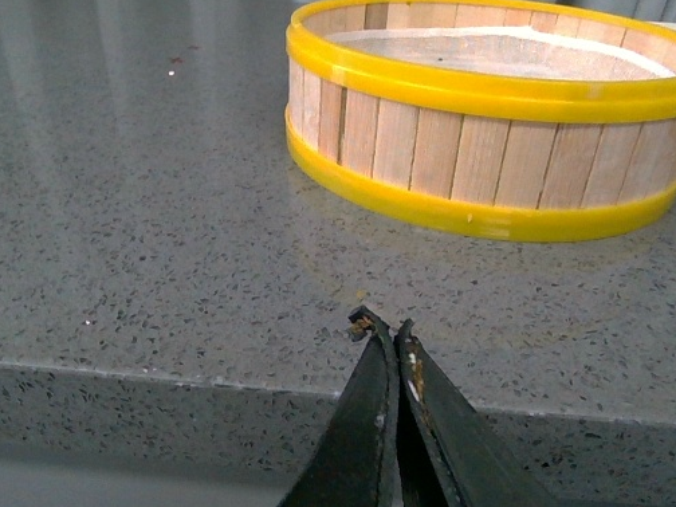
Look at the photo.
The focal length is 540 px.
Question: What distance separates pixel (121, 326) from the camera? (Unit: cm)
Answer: about 17.0 centimeters

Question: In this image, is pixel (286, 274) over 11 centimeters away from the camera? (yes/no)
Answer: yes

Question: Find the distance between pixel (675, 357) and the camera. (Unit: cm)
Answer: about 17.1 centimeters

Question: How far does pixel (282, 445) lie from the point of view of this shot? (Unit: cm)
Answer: about 16.3 centimeters

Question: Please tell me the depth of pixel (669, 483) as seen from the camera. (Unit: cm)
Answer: about 16.0 centimeters

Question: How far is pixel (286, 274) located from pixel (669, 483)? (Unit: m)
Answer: about 0.138 meters

